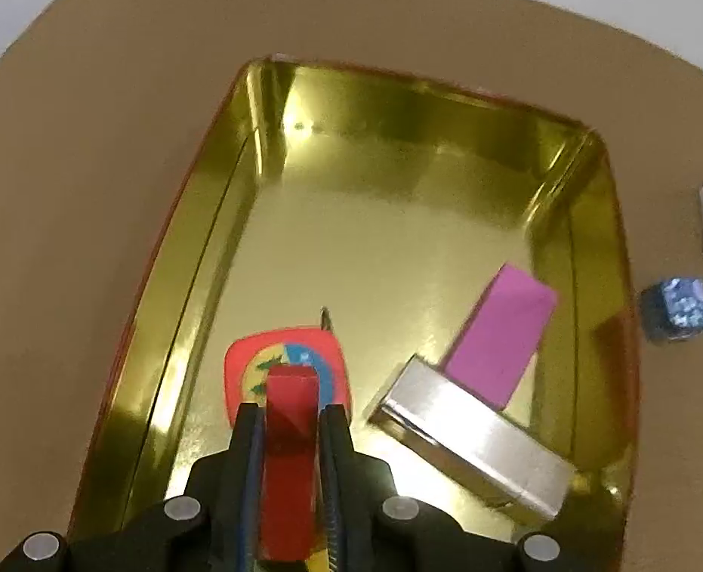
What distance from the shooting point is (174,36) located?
28.4 cm

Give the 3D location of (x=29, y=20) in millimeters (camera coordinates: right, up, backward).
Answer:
(-381, 335, -397)

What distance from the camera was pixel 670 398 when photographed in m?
0.188

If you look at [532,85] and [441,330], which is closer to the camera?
[441,330]

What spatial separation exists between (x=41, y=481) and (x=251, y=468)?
137 mm

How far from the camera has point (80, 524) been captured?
11.0 cm

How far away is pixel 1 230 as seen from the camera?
0.209 meters

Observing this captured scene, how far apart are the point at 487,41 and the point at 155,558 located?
0.341m

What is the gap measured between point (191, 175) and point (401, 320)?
102 mm

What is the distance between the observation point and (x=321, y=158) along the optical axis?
0.228 m

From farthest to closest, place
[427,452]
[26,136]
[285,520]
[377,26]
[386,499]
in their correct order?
[377,26]
[26,136]
[427,452]
[285,520]
[386,499]

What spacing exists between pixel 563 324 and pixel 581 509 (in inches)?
3.27

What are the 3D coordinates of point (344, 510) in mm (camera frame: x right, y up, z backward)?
(0, -42, -80)

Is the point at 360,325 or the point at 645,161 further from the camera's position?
the point at 645,161

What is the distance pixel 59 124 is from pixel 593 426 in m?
0.337

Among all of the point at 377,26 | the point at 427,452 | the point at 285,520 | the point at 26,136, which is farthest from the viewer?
the point at 377,26

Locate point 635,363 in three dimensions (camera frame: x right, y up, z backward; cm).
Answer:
(10.3, -2.6, -14.3)

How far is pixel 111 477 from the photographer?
13.0 cm

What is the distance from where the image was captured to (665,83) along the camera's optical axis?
0.293 m

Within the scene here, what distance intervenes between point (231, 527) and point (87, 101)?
0.290 meters

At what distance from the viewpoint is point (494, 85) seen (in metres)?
0.267

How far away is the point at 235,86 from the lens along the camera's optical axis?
0.603 feet
